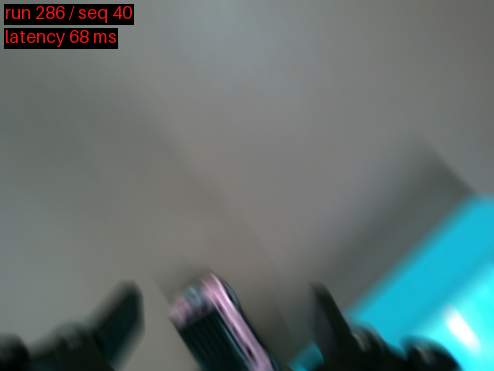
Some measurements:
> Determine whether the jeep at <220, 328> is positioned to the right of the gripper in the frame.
no
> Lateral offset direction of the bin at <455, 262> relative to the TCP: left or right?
right
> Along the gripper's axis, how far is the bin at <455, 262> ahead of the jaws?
7.2 centimeters
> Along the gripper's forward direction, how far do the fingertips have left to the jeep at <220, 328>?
9.5 centimeters
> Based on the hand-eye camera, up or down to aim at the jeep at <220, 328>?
down
